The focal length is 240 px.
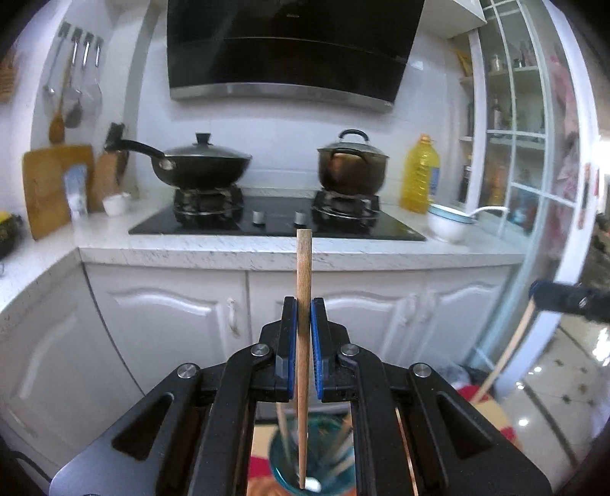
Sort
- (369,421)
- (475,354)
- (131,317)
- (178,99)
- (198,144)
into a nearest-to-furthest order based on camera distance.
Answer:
(369,421), (131,317), (198,144), (178,99), (475,354)

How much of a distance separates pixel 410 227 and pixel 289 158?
555 millimetres

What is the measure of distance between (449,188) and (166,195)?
54.71 inches

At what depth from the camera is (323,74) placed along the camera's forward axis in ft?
2.229

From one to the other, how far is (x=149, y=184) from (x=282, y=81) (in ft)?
2.323

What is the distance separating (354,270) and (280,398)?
0.446 meters

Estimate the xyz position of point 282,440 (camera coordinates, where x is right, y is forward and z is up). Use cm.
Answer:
(-2.3, 21.3, -22.9)

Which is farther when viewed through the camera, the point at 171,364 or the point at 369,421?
the point at 171,364

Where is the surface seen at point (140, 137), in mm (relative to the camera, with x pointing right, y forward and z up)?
(-712, 773, 495)

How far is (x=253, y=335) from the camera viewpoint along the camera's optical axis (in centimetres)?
53.8

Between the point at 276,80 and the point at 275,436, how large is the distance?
961 millimetres

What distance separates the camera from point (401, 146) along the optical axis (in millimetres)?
950

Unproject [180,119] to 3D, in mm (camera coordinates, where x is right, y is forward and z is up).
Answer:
(-508, 784, 548)

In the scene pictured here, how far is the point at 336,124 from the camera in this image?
0.888m

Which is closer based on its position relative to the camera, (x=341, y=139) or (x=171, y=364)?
(x=171, y=364)

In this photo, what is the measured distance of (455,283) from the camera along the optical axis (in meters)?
0.570

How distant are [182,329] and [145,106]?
94.4 centimetres

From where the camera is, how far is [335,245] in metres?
0.486

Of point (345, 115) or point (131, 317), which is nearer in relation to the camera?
point (131, 317)

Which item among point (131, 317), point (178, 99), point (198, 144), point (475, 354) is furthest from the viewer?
point (475, 354)

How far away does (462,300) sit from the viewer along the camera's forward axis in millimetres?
605

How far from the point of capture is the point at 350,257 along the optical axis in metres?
0.457

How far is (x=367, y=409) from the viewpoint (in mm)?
50
